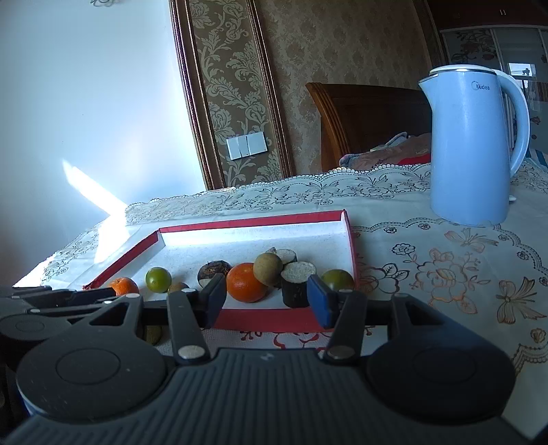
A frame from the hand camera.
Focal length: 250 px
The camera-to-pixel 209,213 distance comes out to 0.56 m.
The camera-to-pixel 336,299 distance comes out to 0.10 m.
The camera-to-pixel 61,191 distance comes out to 0.76 m.
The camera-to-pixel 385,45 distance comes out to 1.50 m.
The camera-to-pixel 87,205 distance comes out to 0.83 m.
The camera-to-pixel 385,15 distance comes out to 1.46 m.
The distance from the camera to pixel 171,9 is 0.74 m.
